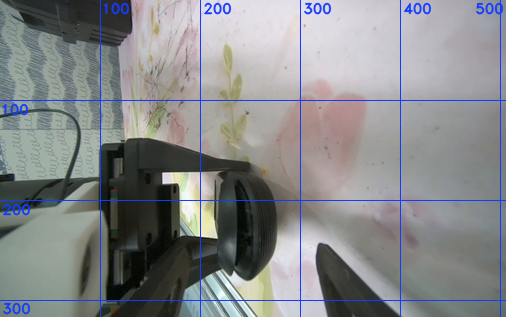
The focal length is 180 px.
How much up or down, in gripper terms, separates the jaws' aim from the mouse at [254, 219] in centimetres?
1.2 cm up relative to the gripper axis.
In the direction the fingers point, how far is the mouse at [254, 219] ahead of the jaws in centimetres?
Roughly 1.3 cm.
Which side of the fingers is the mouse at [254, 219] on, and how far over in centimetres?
0.2 cm to the right, roughly.
